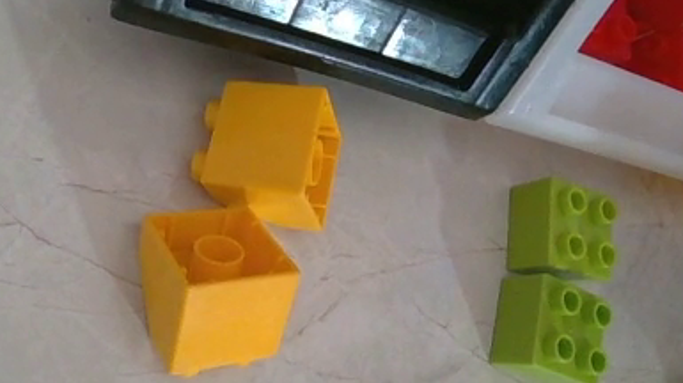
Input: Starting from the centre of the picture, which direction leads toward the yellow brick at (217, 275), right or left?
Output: left
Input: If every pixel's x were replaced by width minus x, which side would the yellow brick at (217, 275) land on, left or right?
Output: right
